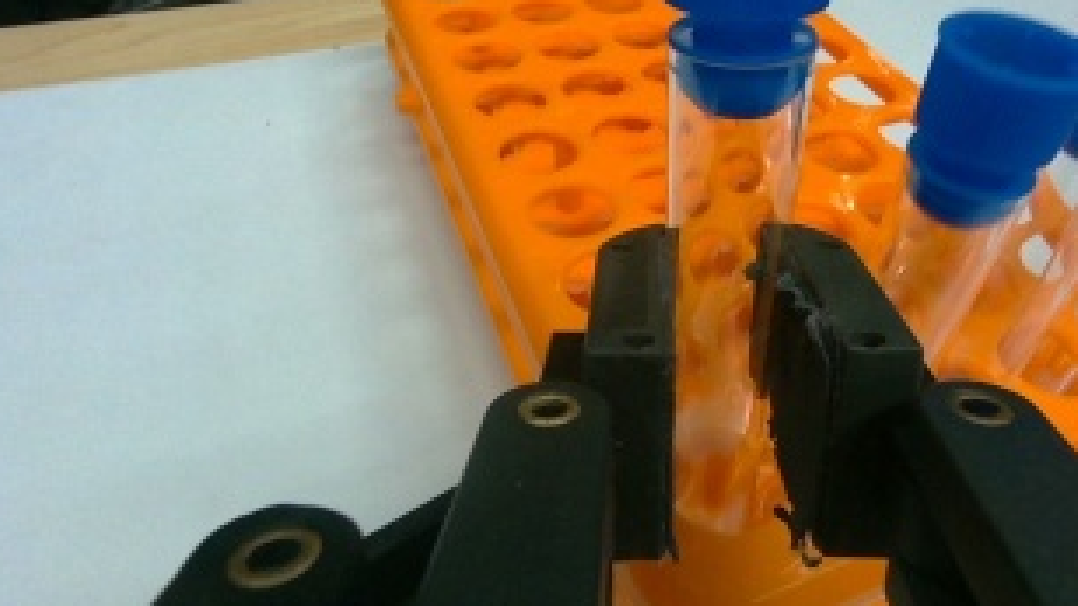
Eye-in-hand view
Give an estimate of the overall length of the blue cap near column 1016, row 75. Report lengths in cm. Approximately 2.3 cm
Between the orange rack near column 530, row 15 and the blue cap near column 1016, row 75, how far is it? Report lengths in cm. Approximately 18.3 cm
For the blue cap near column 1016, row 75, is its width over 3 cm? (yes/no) No
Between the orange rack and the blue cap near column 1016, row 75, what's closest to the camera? The blue cap
